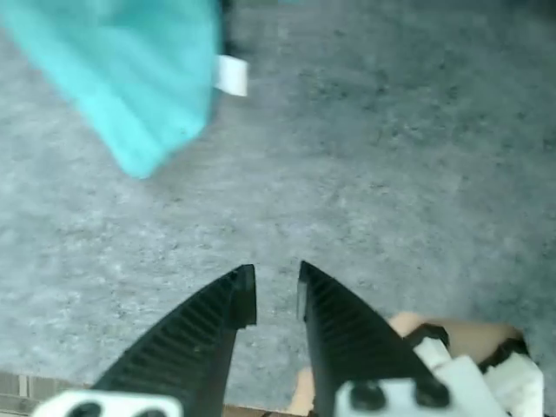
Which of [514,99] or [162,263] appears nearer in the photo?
[514,99]

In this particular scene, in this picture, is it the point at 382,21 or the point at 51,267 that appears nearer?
the point at 382,21

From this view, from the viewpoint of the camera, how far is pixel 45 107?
0.560 feet

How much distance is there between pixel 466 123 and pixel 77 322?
0.223 m

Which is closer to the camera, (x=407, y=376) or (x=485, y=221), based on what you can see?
(x=407, y=376)

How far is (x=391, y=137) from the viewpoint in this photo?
0.178 metres

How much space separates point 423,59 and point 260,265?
12.2 centimetres

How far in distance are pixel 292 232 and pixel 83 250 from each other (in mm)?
106

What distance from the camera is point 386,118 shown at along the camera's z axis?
0.574ft

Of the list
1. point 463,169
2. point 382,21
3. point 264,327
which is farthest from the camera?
point 264,327

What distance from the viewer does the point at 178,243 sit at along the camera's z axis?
198 millimetres

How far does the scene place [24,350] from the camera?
22.2cm

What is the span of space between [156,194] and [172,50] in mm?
68

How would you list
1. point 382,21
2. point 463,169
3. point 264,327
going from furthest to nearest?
point 264,327
point 463,169
point 382,21

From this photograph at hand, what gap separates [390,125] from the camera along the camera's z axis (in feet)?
0.578

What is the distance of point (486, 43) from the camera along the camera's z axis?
0.163 meters

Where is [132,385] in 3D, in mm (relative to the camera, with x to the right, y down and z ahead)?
(-29, 36, 81)

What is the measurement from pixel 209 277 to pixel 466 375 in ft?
0.517

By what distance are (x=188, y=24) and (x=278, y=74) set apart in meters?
0.041

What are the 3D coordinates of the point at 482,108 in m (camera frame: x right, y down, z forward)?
(0.091, -0.045, 0.174)

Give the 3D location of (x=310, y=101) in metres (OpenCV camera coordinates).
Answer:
(0.015, -0.047, 0.171)

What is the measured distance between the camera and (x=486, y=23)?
160 mm

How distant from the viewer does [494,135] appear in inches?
7.03
